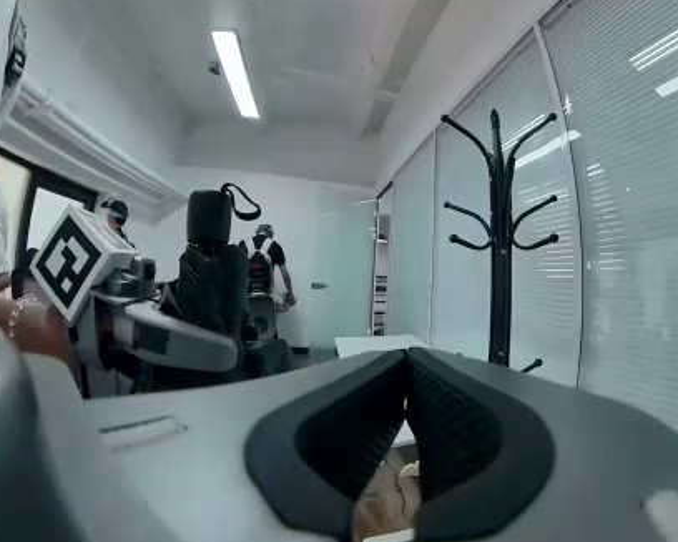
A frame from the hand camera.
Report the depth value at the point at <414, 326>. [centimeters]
approx. 249.5 cm
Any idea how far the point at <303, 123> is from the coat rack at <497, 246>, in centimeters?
approx. 439.0 cm
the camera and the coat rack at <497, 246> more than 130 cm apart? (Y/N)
N
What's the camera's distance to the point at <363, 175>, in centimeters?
approx. 419.4 cm
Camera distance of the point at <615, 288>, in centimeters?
approx. 55.7 cm
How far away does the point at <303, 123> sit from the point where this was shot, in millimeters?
approx. 4064 mm
